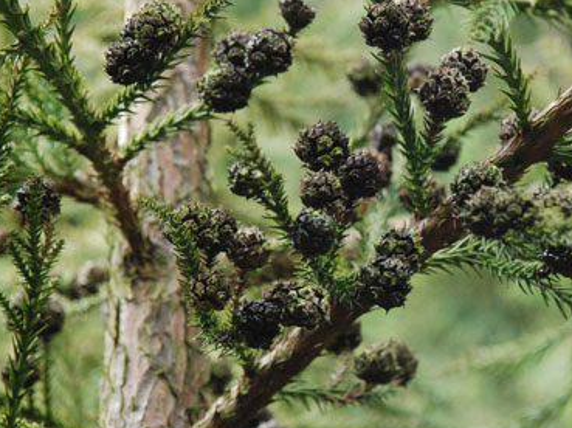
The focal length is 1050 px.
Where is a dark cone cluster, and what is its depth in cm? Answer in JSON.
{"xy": [144, 44], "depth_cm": 37.1}
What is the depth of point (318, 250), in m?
0.352
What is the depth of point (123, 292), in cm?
47.0
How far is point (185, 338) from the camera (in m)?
0.462
